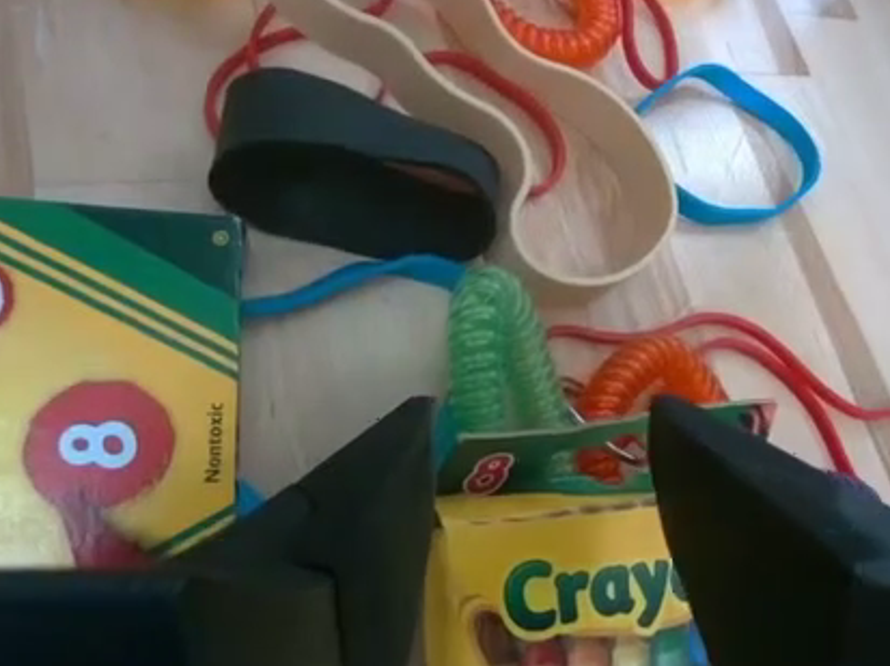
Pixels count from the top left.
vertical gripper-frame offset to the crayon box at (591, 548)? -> Down: 19 mm
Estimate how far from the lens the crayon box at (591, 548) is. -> 109 mm
